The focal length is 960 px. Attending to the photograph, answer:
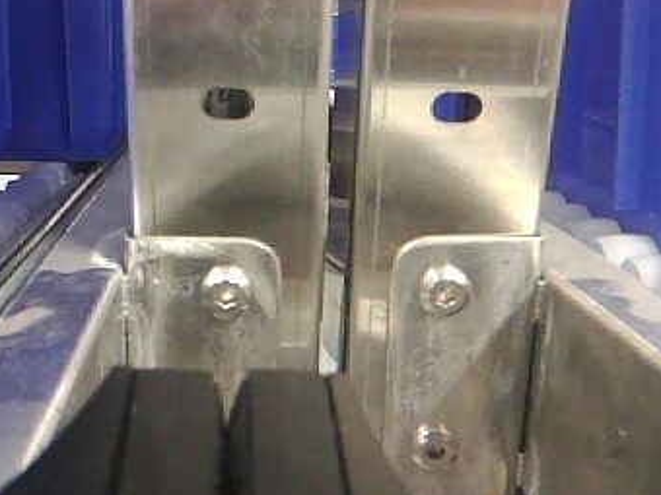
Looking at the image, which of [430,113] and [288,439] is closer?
[288,439]

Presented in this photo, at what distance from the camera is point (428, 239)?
0.809 feet

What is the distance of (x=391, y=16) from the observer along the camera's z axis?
234 millimetres

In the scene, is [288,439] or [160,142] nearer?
[288,439]

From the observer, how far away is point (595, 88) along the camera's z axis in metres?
0.458

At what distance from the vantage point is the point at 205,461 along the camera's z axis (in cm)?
9.5

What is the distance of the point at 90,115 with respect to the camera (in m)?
0.619

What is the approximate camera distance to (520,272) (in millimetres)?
256

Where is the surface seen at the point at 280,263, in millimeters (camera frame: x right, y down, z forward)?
(-13, 4, 248)

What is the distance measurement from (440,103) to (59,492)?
0.576 ft

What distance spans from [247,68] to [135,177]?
0.039m

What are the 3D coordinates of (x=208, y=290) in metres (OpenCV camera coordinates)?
(-0.031, 0.011, 0.246)

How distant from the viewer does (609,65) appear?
435mm

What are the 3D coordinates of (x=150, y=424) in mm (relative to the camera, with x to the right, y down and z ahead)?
(-19, 19, 100)

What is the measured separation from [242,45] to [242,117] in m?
0.018

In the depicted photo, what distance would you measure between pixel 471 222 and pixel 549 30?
5.0 cm

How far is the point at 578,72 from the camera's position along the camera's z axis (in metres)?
0.485

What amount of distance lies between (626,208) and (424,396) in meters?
0.233

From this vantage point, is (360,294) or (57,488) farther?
(360,294)

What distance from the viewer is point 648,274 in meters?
0.409

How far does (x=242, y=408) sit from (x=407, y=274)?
0.486 feet
